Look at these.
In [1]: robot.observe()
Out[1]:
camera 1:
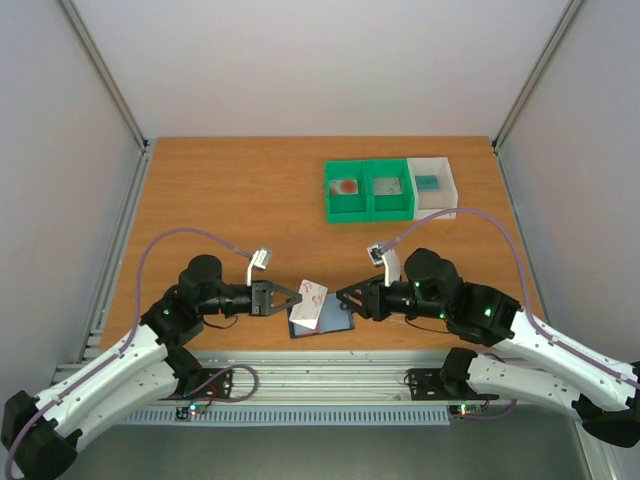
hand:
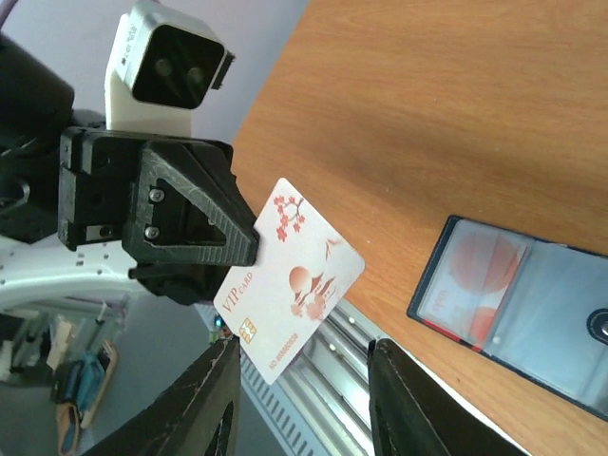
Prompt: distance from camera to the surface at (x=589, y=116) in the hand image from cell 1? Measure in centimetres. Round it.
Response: 30 centimetres or so.

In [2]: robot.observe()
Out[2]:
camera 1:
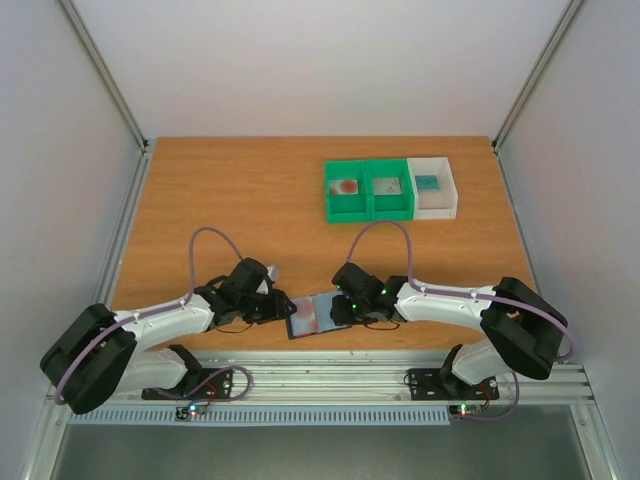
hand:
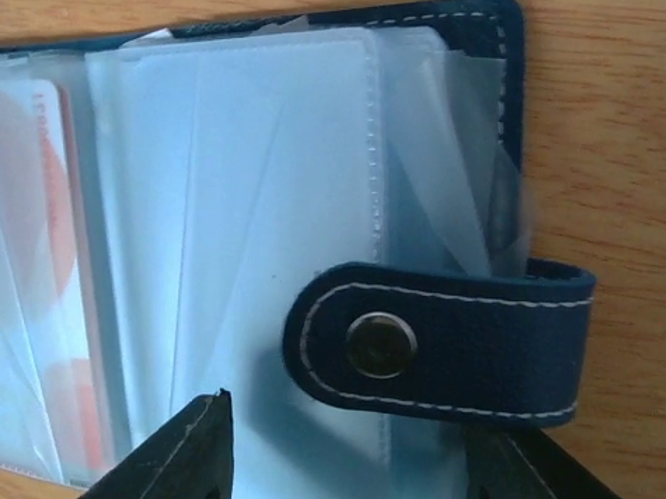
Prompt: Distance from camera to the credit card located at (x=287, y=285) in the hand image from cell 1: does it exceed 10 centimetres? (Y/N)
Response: Y

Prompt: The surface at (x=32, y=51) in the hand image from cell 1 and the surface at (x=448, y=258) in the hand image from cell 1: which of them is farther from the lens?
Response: That would be the surface at (x=32, y=51) in the hand image from cell 1.

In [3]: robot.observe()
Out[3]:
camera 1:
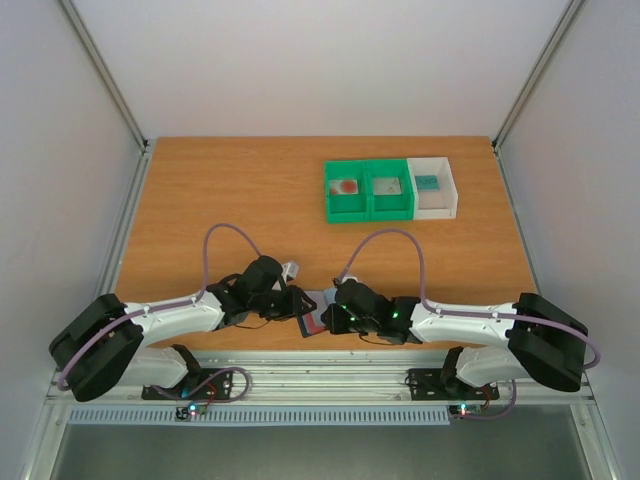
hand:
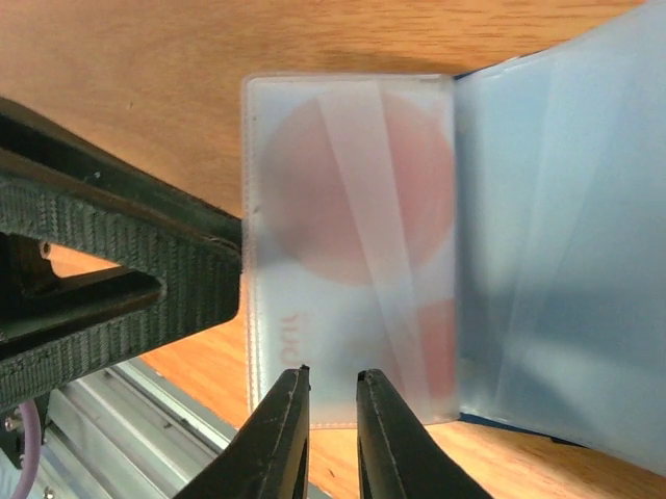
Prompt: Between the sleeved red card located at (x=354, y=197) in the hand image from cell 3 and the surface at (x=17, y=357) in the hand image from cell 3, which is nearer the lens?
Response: Going with the surface at (x=17, y=357) in the hand image from cell 3.

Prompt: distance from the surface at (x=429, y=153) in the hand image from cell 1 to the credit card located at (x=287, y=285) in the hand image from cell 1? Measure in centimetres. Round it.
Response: They're about 28 centimetres apart.

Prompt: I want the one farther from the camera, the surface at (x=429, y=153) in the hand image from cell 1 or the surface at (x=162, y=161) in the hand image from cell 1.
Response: That would be the surface at (x=429, y=153) in the hand image from cell 1.

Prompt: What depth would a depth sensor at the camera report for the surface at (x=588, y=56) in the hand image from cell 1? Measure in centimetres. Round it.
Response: The surface at (x=588, y=56) in the hand image from cell 1 sits about 31 centimetres away.

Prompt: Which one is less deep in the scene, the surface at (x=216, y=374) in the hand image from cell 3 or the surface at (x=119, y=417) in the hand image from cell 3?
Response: The closer one is the surface at (x=216, y=374) in the hand image from cell 3.

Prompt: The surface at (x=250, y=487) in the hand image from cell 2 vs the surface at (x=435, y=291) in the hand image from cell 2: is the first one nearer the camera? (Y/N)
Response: N

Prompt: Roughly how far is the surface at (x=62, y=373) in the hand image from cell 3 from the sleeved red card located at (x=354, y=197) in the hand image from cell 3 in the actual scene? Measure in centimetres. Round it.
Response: roughly 8 centimetres

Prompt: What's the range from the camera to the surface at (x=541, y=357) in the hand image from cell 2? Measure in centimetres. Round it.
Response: It's about 7 centimetres away.

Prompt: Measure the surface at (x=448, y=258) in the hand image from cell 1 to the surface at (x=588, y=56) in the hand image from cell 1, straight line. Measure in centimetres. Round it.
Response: Around 21 centimetres.

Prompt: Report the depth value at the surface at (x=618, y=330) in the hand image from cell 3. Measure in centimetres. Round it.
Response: Depth: 9 centimetres.

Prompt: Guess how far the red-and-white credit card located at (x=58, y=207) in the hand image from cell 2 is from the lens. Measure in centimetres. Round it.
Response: Estimated at 11 centimetres.

